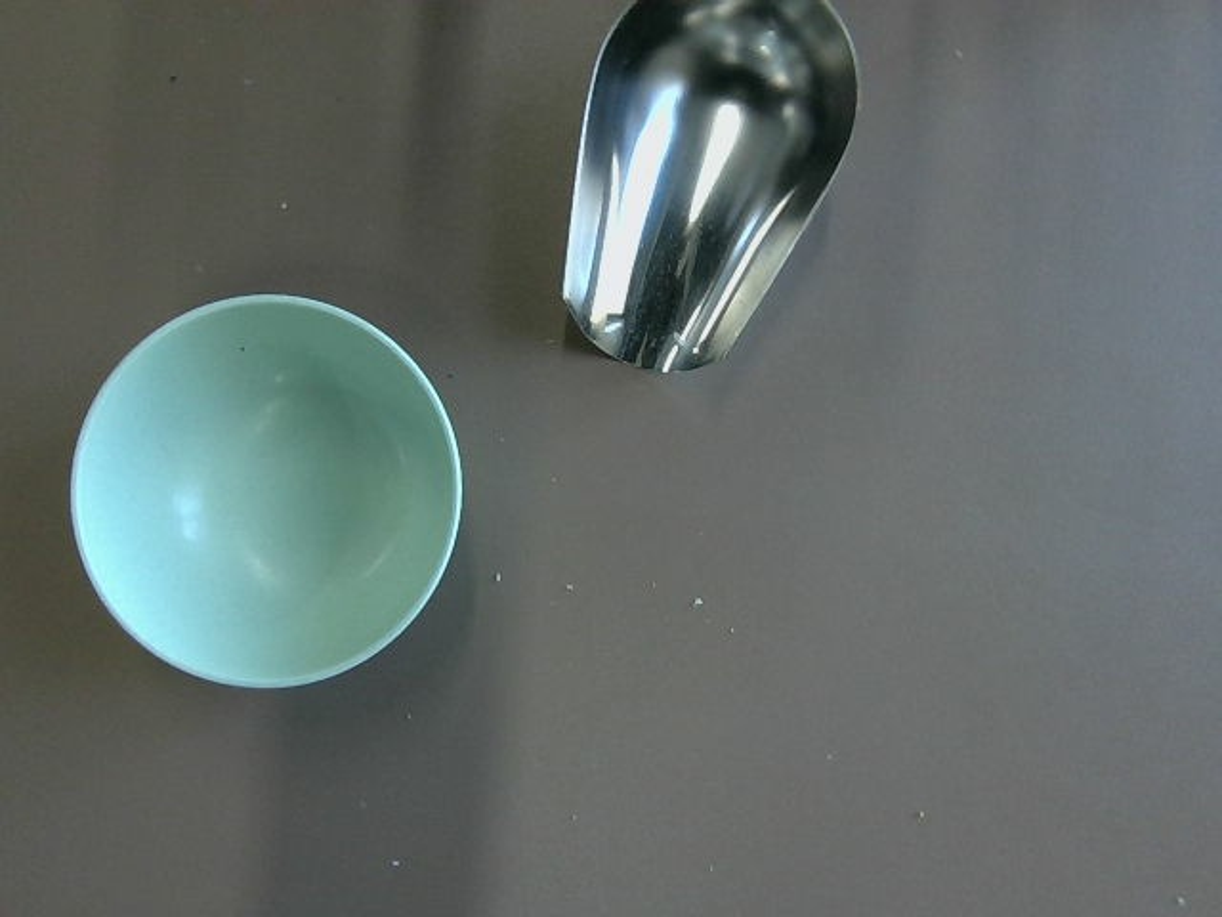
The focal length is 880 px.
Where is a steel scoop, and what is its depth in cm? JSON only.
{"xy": [707, 172], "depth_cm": 33.8}
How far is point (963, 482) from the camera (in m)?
0.35
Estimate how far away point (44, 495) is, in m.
0.36
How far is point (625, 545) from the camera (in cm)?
35.6
